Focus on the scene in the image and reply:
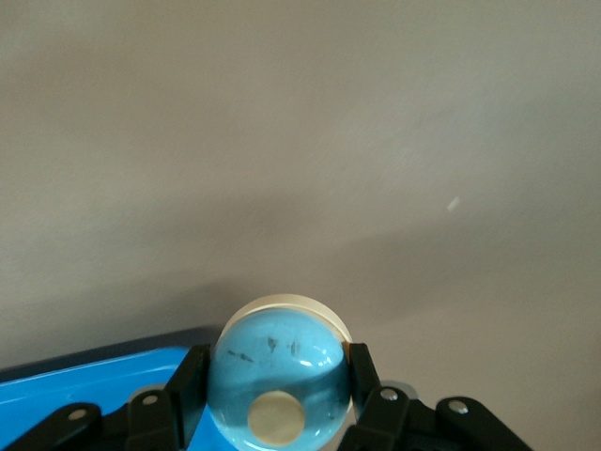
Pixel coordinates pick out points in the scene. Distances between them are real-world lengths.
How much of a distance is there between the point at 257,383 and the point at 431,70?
0.232 m

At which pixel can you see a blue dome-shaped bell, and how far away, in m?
[279, 361], 0.129 m

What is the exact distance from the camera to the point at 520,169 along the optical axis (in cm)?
26.1

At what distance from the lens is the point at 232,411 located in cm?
12.9

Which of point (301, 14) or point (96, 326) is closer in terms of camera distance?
point (301, 14)

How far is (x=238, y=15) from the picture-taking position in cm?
24.6

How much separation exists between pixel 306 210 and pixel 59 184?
17.7 centimetres

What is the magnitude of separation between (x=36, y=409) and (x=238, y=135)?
253 millimetres

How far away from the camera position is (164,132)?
0.253 meters

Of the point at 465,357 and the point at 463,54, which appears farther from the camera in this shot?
the point at 465,357

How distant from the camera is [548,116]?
25.7 centimetres

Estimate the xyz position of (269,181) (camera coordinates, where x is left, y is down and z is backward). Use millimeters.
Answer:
(23, -32, -259)

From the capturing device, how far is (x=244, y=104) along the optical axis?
25.2 centimetres

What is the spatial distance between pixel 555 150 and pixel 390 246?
0.138m

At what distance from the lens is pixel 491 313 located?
0.273 meters

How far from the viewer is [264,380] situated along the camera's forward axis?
127 millimetres

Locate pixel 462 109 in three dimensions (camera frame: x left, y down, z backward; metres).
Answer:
(-0.113, -0.083, -0.256)
